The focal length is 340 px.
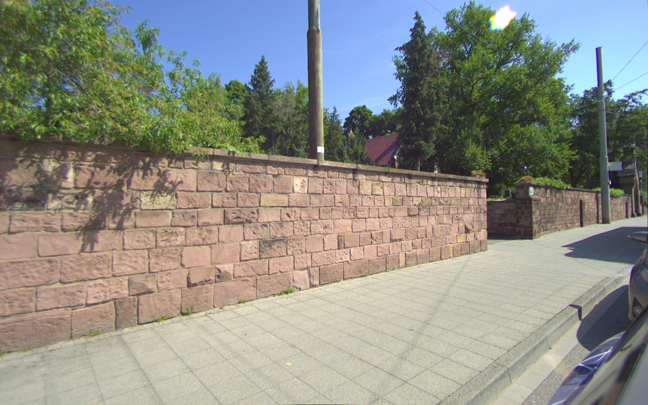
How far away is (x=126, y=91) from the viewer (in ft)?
11.7

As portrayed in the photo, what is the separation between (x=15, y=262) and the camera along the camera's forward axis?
2.99 meters

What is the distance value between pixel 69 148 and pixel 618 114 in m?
40.9

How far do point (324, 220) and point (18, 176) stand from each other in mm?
3717

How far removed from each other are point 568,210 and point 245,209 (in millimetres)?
17131

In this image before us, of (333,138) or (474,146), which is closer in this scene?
(474,146)

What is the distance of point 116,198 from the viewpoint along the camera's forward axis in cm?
353

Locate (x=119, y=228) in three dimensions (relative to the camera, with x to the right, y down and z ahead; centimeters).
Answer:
(-211, 30, 354)

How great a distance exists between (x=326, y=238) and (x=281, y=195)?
42.9 inches

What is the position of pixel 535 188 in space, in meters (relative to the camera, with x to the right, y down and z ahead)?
(8.30, -0.37, 12.88)

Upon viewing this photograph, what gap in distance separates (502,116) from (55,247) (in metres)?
31.1

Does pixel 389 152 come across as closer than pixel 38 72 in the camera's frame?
No

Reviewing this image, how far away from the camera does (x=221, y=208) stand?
14.1 ft

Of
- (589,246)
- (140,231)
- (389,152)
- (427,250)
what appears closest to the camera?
(140,231)

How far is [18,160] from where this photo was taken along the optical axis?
302 centimetres

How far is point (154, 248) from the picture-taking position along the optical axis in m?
3.76

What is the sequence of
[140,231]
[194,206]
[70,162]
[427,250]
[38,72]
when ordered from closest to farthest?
[38,72] < [70,162] < [140,231] < [194,206] < [427,250]

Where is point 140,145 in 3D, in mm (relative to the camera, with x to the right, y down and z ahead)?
(-1924, -553, 3608)

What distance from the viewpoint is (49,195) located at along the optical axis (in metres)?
3.18

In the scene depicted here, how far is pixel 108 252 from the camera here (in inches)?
136

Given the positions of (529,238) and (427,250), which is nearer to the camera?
(427,250)

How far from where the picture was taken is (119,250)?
3.54 metres

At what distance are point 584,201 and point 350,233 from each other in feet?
58.5
